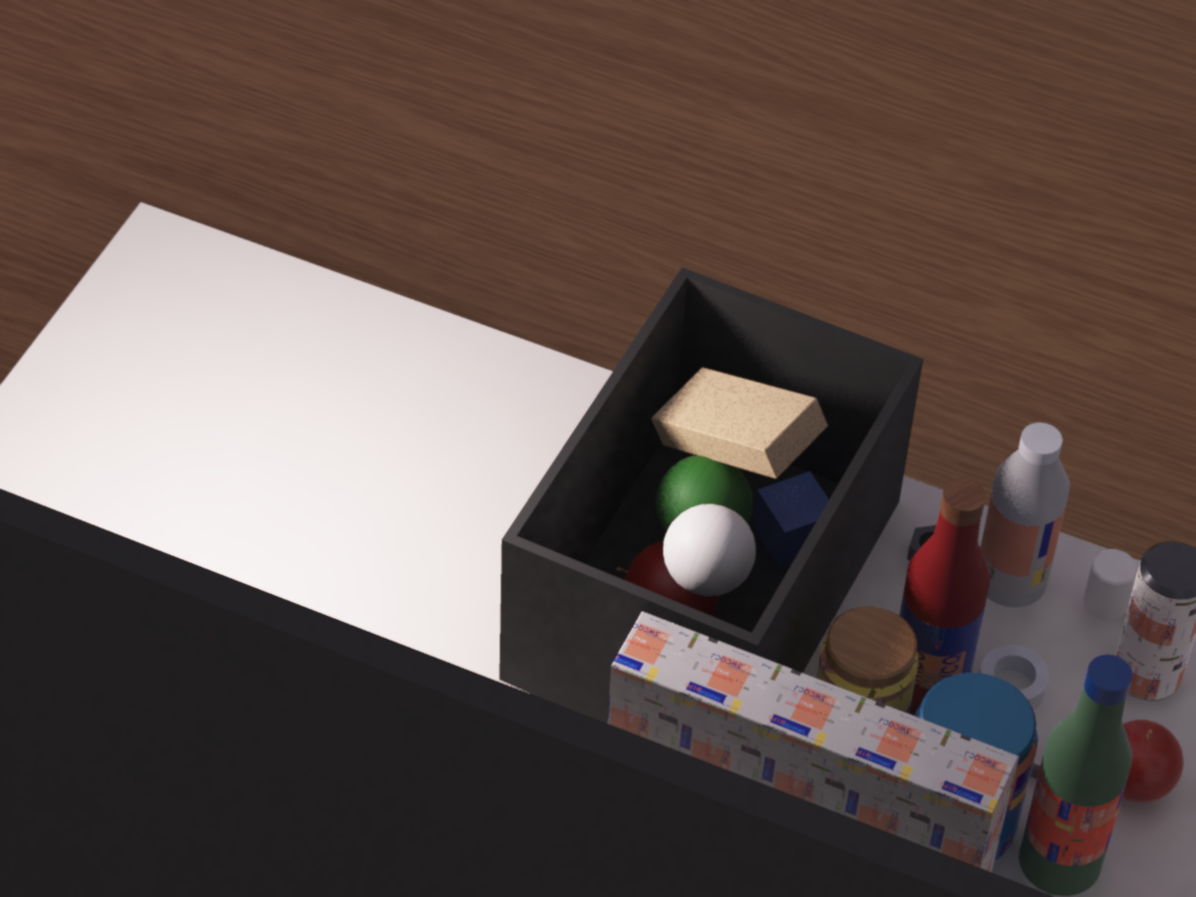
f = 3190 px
**Question:** How far is the can at (1160, 620) from where the picture was taken?
**Answer:** 2.32 m.

**Question:** the depth at the box at (740, 422)?
**Answer:** 2.34 m.

**Question:** Please report the distance between the lens and the ball at (710, 550).
**Answer:** 2.29 m.

